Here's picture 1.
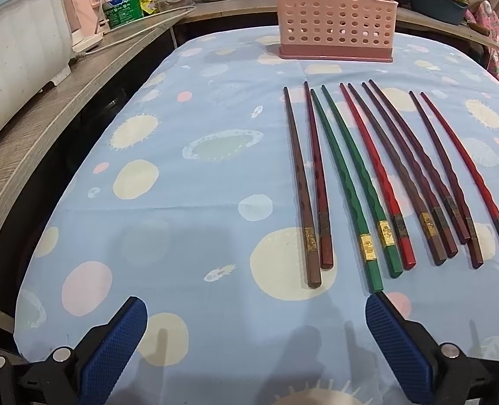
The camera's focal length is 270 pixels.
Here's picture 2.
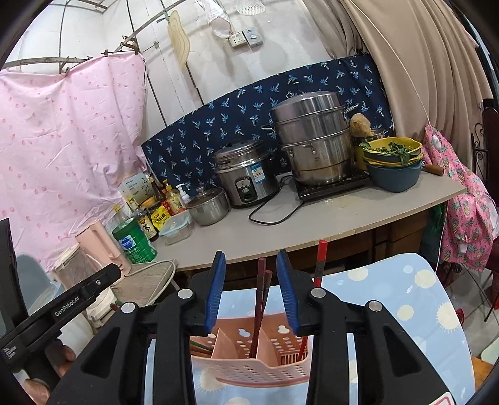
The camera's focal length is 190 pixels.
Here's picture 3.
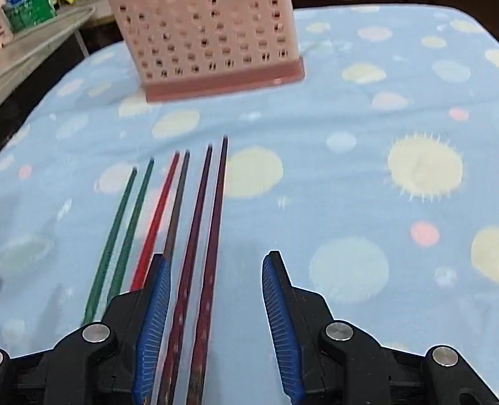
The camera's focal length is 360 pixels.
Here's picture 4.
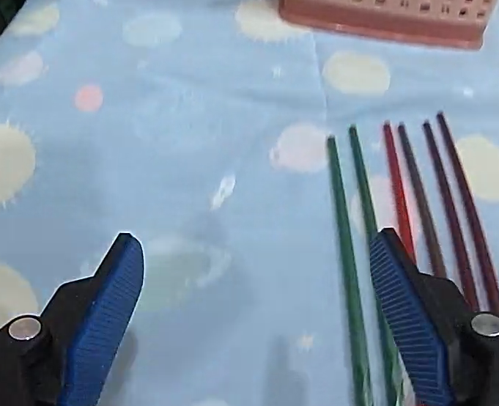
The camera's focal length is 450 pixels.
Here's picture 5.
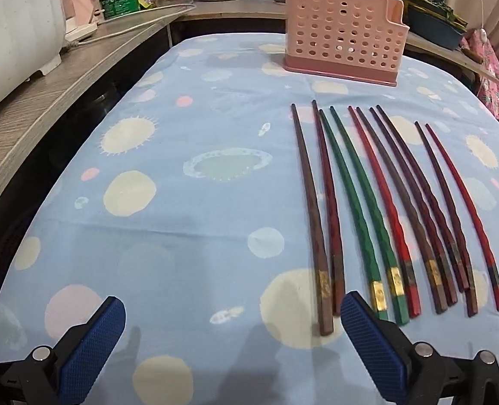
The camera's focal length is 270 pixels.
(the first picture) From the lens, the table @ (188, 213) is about 7.9 inches away.
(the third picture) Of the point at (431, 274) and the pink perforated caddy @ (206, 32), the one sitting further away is the pink perforated caddy @ (206, 32).
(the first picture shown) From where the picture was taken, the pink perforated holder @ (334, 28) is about 12.6 inches away.
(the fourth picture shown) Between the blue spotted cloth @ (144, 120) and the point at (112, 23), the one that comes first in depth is the blue spotted cloth @ (144, 120).
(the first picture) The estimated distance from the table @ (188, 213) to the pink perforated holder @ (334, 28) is 13.3 inches.
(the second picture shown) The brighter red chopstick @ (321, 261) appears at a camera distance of 6.9 inches.
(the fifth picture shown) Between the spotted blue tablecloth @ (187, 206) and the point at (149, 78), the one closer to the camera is the spotted blue tablecloth @ (187, 206).
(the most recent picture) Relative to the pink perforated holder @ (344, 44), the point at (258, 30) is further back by 11.5 inches.
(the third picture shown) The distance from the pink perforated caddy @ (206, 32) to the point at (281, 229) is 8.4 inches.
